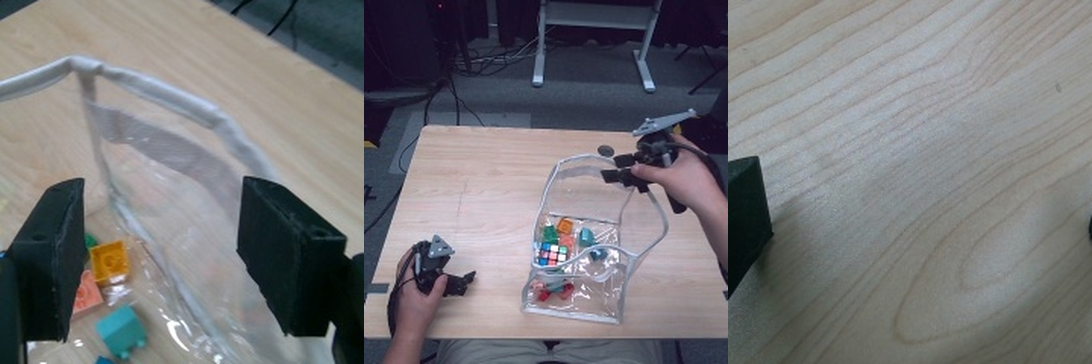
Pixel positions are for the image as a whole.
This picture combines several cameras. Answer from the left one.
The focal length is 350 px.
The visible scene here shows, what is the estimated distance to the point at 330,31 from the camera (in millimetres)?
1501

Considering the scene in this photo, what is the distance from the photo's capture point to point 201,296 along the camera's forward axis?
0.318 meters

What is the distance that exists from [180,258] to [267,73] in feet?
0.872

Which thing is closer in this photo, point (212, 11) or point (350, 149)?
point (350, 149)

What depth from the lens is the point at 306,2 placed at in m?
1.595

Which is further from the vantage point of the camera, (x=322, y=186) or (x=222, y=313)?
(x=322, y=186)

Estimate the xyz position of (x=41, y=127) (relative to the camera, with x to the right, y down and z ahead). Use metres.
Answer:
(-0.168, -0.066, 0.402)

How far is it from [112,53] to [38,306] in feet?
1.483

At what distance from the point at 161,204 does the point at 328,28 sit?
1.456 metres

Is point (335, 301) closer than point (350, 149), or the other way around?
point (335, 301)

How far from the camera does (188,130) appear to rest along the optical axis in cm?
41.0

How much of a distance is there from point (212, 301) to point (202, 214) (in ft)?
0.278

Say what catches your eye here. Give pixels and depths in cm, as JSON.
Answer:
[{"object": "orange brick", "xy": [110, 261], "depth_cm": 31.2}]

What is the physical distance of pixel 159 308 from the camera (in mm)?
311

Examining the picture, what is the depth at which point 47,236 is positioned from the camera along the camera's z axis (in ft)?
0.221

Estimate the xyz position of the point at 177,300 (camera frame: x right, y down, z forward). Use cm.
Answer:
(-0.5, 10.5, 31.5)

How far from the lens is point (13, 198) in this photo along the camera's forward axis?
355 mm

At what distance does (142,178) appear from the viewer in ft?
1.232
